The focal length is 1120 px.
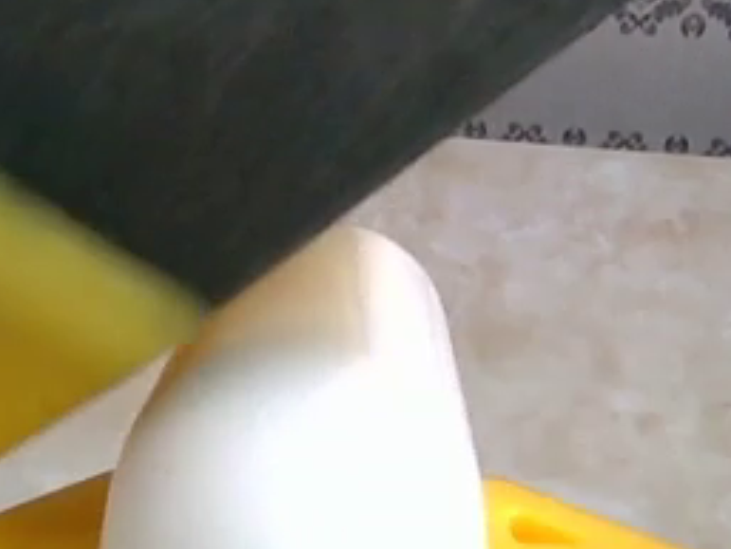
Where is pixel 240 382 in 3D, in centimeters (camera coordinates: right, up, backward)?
(-0.7, -0.6, -6.6)

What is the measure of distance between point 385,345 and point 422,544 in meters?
0.014

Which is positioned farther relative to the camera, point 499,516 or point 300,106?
point 499,516

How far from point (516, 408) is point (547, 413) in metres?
0.012

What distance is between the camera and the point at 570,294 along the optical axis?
507mm

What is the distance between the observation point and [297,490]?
2.36 inches

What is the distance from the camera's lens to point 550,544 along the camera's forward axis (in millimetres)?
79

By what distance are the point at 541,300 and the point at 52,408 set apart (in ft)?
1.492

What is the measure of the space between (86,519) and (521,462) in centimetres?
36.2

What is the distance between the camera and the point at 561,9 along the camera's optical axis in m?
0.054

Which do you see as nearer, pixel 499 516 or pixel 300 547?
pixel 300 547

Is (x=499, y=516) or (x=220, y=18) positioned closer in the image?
(x=220, y=18)

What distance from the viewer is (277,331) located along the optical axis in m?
0.071

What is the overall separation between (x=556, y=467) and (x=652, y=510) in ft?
0.119

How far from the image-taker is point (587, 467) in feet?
1.398

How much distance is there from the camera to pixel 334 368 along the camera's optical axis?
0.067 metres

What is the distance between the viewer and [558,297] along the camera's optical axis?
1.657 ft

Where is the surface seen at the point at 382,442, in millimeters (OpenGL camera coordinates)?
(1, -9, -63)

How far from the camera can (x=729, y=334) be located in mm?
485

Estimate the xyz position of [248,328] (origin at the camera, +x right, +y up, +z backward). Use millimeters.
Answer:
(-8, -3, -73)
